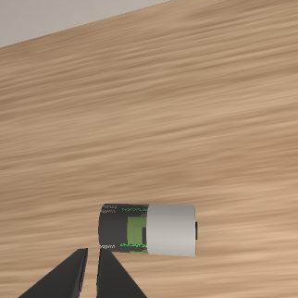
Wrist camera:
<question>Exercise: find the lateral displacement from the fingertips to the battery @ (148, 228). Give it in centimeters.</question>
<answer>right: 3.2</answer>
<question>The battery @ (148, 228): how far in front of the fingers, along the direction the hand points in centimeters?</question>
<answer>3.7</answer>
